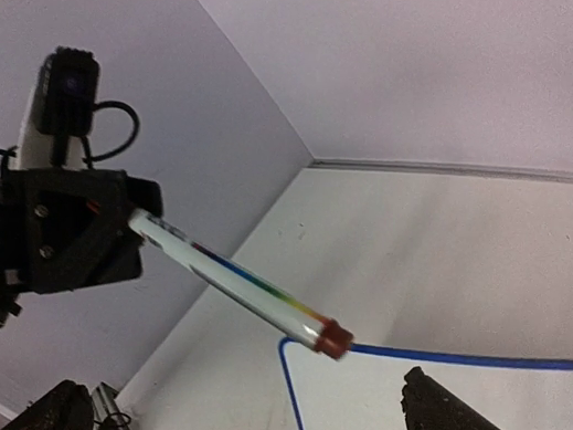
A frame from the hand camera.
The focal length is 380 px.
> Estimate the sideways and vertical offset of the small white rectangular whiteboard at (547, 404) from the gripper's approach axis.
right 7.5 inches / down 3.7 inches
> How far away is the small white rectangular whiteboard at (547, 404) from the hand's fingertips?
8.4 inches
